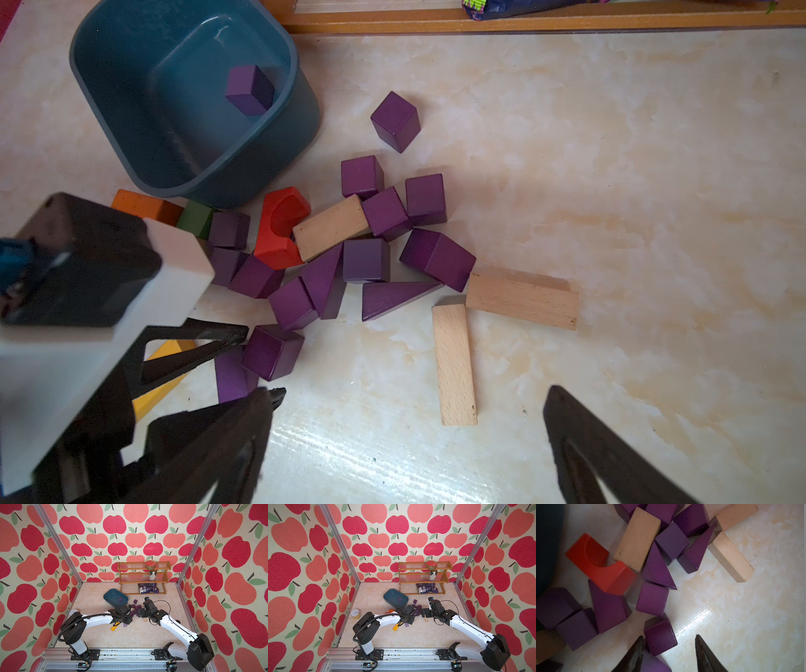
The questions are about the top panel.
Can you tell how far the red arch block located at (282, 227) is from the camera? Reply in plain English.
The estimated depth of the red arch block located at (282, 227) from the camera is 24 centimeters.
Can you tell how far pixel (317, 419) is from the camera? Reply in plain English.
The estimated depth of pixel (317, 419) from the camera is 22 centimeters.
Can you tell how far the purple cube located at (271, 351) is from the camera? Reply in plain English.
The estimated depth of the purple cube located at (271, 351) from the camera is 21 centimeters.
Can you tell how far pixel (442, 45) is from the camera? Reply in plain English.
The estimated depth of pixel (442, 45) from the camera is 28 centimeters.
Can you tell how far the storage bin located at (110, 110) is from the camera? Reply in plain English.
The estimated depth of the storage bin located at (110, 110) from the camera is 26 centimeters.
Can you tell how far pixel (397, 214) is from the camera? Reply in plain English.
The estimated depth of pixel (397, 214) from the camera is 22 centimeters.
